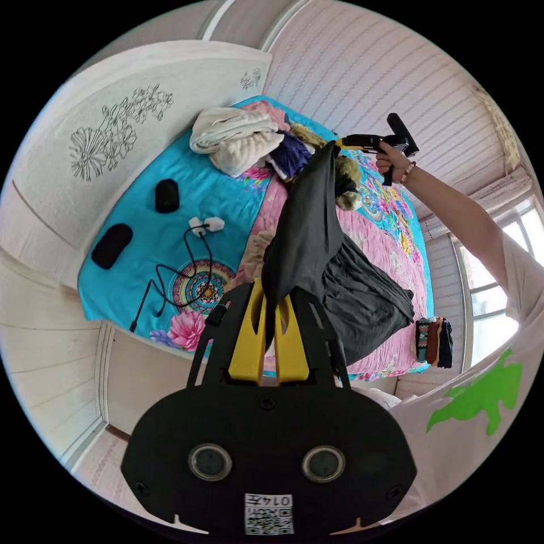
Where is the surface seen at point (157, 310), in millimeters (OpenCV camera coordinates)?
(-388, 110, 440)

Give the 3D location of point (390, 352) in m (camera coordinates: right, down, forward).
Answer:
(0.788, 0.505, 0.829)

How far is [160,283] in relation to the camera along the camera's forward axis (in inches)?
18.10

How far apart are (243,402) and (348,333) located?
2.544 ft

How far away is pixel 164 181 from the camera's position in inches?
20.62

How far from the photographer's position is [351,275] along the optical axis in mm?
791

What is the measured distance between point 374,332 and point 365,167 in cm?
174.3

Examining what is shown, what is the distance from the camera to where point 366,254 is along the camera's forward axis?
92.3 cm

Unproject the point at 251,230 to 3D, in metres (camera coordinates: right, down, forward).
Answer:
(-0.093, -0.198, 0.653)

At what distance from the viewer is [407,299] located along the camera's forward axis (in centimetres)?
98.6

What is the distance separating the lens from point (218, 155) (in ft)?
1.886

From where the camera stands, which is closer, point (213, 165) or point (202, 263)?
point (202, 263)

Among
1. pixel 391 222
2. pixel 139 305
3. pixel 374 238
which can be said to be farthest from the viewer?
pixel 391 222

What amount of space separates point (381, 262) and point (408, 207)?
1678 mm

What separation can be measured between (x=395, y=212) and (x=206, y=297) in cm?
196.9

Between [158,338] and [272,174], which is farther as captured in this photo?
[272,174]

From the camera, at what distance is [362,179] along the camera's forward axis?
1.222 meters

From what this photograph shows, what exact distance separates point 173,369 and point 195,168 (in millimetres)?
1303

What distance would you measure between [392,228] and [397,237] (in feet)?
0.307

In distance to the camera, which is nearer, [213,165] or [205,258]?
[205,258]

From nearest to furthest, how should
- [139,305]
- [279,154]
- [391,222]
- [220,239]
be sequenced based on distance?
[139,305] < [220,239] < [279,154] < [391,222]

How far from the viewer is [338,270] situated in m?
0.760

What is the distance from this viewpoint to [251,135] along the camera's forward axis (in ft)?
2.024
